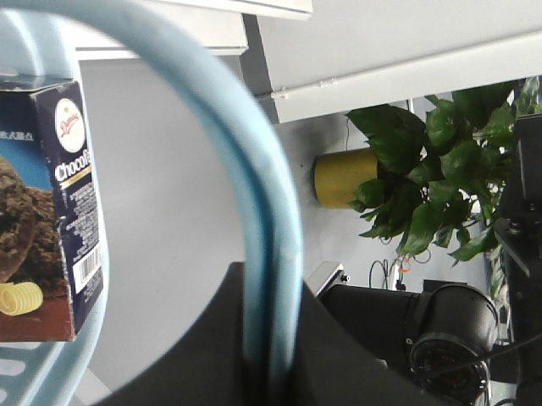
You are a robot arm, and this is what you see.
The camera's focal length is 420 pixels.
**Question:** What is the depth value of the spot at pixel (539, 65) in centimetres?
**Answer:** about 116.8 cm

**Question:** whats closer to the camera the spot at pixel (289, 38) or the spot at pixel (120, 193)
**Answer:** the spot at pixel (120, 193)

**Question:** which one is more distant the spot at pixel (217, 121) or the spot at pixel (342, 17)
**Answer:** the spot at pixel (342, 17)

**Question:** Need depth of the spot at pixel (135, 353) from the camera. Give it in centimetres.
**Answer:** about 114.8 cm

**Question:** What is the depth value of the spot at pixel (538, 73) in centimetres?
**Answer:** about 117.4 cm

